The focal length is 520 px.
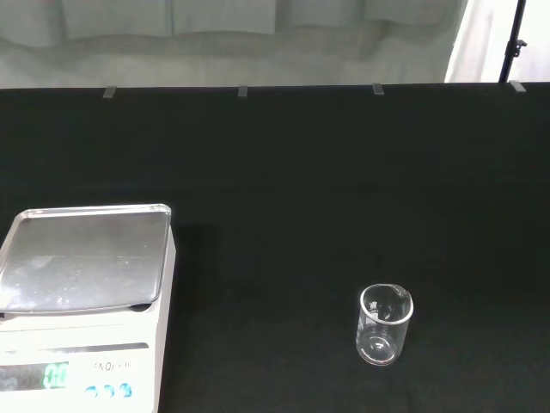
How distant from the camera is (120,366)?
521 mm

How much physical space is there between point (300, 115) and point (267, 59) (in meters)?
0.289

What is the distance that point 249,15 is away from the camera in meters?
1.137

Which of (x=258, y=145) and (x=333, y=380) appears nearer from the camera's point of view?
(x=333, y=380)

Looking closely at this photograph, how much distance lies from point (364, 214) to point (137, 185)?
0.348m

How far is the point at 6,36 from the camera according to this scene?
3.668 ft

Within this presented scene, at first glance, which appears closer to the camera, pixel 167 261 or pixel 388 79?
pixel 167 261

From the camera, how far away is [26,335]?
0.532m

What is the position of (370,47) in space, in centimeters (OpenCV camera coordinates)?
(21.3, -36.4, 120.2)

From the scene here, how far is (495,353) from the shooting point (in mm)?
584

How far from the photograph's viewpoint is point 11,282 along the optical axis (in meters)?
0.564

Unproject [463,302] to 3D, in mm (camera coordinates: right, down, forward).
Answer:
(224, 115, 638)

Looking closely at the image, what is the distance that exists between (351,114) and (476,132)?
0.220 meters

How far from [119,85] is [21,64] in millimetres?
210

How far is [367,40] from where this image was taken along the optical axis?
119.1 centimetres

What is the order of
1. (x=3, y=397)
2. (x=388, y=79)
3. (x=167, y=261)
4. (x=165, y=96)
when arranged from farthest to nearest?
(x=388, y=79) > (x=165, y=96) > (x=167, y=261) > (x=3, y=397)

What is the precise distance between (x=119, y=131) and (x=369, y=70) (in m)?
0.611

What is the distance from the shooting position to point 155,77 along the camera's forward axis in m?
1.193

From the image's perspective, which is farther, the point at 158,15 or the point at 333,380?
the point at 158,15

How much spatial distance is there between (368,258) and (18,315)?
1.359 feet

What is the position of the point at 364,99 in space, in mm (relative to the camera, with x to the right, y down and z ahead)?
(169, -209, 1017)

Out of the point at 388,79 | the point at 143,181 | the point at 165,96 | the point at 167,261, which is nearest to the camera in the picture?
the point at 167,261

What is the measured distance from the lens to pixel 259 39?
3.825 ft
